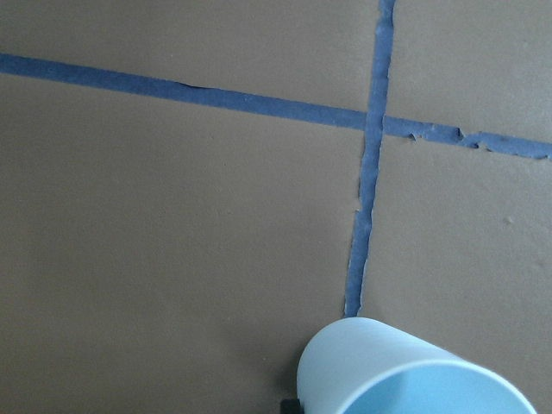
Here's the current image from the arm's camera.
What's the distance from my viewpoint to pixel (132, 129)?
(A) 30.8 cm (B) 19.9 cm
(B) 19.9 cm
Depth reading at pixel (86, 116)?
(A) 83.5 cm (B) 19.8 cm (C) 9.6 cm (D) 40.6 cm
(B) 19.8 cm
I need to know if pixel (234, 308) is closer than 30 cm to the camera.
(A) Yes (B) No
(A) Yes
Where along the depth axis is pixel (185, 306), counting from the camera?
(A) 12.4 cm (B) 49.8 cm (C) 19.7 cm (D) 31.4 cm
(C) 19.7 cm
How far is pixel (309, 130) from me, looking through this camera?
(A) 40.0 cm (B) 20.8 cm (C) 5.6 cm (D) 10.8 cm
(B) 20.8 cm
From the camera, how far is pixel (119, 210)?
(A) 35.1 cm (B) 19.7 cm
(B) 19.7 cm
